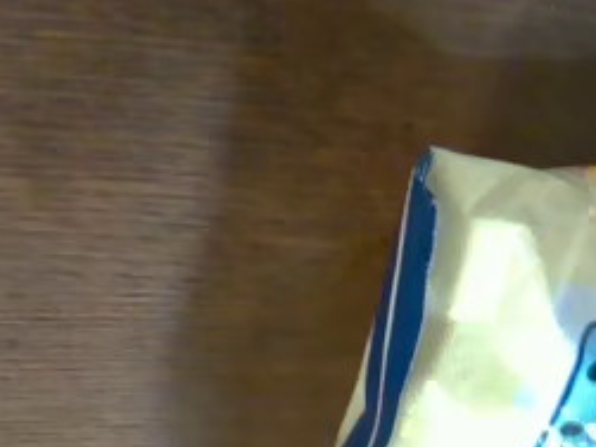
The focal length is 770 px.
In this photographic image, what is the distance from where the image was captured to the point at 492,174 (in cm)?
10.4

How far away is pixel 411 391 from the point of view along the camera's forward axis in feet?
0.346

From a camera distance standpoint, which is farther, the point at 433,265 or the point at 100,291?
the point at 100,291

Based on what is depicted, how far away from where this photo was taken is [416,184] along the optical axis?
106mm

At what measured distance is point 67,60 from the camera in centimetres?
10.5

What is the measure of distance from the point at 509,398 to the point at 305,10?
59mm

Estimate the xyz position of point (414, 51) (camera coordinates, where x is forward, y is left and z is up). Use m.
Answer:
(0.117, -0.016, 0.024)

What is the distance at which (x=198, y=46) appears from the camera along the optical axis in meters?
0.109

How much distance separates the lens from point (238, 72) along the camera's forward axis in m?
0.112

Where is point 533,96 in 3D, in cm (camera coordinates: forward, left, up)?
(12.4, -3.3, 1.8)

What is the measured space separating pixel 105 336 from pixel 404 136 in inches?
2.31

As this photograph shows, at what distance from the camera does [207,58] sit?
110mm

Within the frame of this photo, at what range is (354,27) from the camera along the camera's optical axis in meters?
0.113

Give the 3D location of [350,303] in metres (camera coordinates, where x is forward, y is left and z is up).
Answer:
(0.137, -0.008, -0.014)

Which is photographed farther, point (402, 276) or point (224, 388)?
point (224, 388)

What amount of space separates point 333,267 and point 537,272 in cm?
3.7

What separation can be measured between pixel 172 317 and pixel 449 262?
5.0 centimetres

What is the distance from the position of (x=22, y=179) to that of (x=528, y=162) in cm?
7.8

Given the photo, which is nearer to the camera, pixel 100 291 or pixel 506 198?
pixel 506 198

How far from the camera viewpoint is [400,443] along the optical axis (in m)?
0.107
